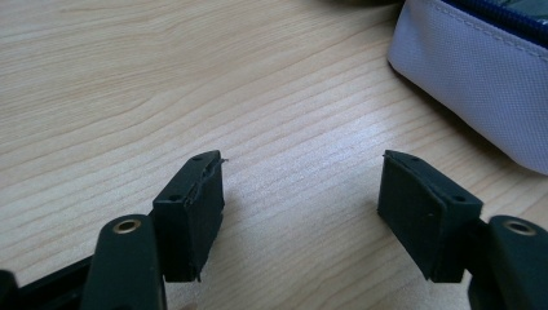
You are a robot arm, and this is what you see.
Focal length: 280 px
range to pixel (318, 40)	157 millimetres
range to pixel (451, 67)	114 millimetres
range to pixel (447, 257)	66 millimetres
